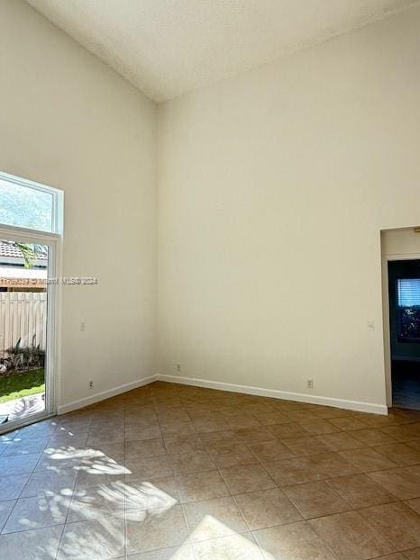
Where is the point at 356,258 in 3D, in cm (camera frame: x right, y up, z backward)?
(192, 28, -431)

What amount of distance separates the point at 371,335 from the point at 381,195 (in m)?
1.79

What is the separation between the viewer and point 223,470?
2.82 m

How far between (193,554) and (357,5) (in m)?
5.72

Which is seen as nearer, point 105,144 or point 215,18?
point 215,18

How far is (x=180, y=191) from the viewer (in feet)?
18.7

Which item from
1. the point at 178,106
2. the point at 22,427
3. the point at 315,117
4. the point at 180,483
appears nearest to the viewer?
the point at 180,483

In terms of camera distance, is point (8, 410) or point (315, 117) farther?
point (315, 117)

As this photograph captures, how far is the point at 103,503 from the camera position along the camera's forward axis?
2.37 meters

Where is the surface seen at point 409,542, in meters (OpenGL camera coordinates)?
(1.21, -1.59, -1.98)

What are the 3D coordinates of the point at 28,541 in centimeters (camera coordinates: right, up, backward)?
(-112, -161, -200)

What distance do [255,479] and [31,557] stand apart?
1622 mm

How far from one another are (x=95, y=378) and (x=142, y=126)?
13.8ft

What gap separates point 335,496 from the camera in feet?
8.01

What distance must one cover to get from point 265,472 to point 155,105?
5968 millimetres

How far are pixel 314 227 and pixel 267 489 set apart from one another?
10.8ft

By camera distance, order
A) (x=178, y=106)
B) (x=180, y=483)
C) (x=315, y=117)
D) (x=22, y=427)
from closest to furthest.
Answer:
(x=180, y=483), (x=22, y=427), (x=315, y=117), (x=178, y=106)

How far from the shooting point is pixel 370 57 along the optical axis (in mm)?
4308

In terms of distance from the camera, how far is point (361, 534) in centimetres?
205

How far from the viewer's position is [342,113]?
14.7 feet

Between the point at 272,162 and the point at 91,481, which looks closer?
the point at 91,481

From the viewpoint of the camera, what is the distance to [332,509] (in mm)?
2289

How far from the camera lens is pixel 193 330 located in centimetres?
549
